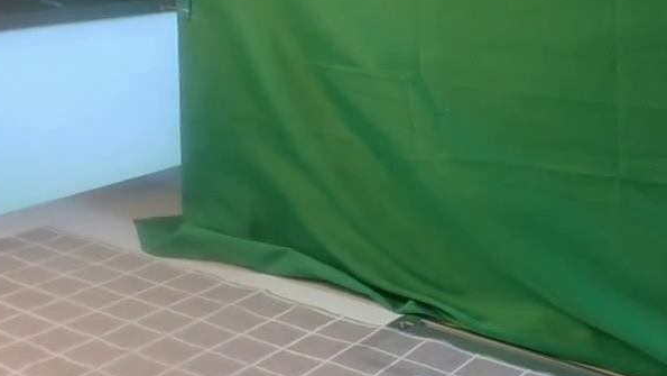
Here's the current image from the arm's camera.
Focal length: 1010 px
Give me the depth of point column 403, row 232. 36.8 inches
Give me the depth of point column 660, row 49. 29.3 inches
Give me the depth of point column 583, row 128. 31.4 inches
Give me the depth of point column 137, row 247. 43.8 inches
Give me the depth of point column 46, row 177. 82.0 inches
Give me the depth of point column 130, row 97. 86.7 inches
